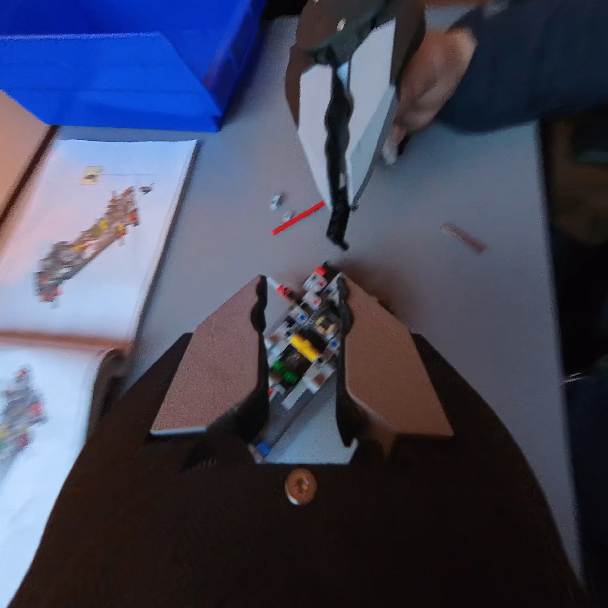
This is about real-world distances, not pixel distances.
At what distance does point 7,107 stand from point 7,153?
0.328ft

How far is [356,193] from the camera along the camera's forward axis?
0.508 feet

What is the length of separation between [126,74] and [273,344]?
307 mm

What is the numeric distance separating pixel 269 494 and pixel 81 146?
46.0 centimetres

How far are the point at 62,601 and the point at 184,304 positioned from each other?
23.3cm

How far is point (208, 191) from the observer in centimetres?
29.1

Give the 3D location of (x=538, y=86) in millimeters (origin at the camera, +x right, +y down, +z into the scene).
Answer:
(211, -195, 236)

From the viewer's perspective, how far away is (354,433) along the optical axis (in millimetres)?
75

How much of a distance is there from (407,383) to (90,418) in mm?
244

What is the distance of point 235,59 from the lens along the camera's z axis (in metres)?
0.296

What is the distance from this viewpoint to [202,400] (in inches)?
2.76

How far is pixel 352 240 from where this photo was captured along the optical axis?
251 mm

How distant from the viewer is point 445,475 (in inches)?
2.17

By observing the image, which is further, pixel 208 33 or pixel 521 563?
pixel 208 33

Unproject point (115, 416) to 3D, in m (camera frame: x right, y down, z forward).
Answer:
(-0.048, 0.028, 0.066)

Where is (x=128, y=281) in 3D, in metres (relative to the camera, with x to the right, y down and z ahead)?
(-0.177, -0.023, 0.264)

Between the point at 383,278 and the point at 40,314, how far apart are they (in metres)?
0.340

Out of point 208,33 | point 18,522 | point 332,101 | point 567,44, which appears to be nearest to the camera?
point 332,101

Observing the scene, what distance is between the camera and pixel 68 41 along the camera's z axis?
239 mm

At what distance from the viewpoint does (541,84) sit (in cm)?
23.4

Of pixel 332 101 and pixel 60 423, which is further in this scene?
pixel 60 423

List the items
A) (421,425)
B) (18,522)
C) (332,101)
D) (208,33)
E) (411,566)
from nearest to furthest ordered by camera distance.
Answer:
(411,566) → (421,425) → (332,101) → (18,522) → (208,33)
